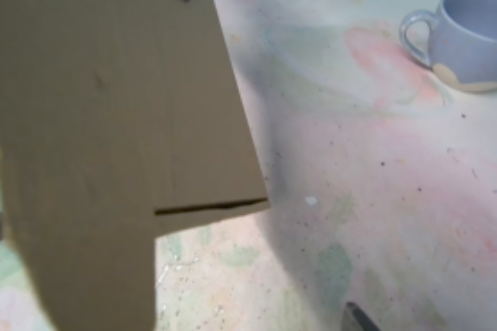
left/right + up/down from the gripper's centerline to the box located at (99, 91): 0.040 m to the left, 0.066 m up
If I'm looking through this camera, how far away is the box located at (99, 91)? 0.084 m
